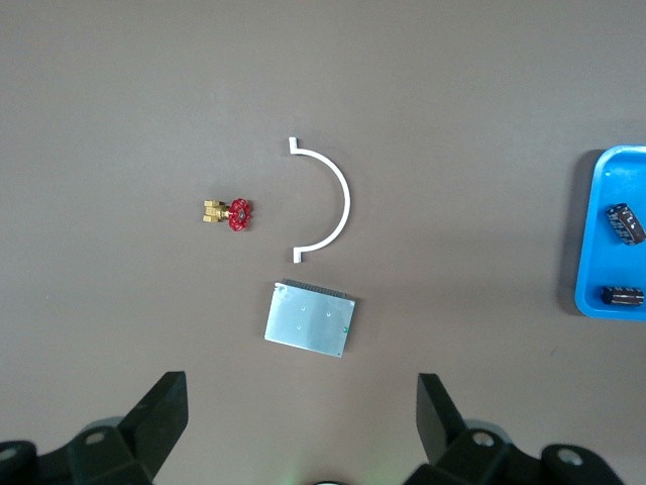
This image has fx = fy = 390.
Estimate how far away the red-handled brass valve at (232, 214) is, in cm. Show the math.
True span ≈ 7.3 cm
Edge pixels: (205, 214), (250, 214)
Apparent span = 250 − 205 = 45 px
Distance from the camera = focal length × true span ÷ apparent span = 390 × 7.3 ÷ 45 = 63.3 cm
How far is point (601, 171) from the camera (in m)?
0.571
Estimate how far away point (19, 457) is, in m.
0.096
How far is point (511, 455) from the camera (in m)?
0.101
